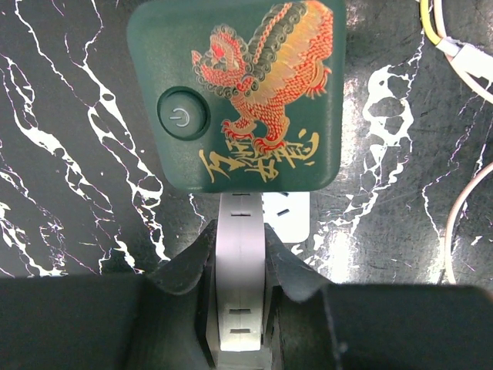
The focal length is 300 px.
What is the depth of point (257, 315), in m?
0.099
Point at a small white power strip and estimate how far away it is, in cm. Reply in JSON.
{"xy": [286, 210], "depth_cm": 16.8}
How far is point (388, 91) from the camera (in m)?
0.153
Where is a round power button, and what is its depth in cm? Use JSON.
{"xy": [182, 112], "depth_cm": 8.2}
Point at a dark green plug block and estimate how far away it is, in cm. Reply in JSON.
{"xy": [240, 77], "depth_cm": 7.7}
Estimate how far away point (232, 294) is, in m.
0.096
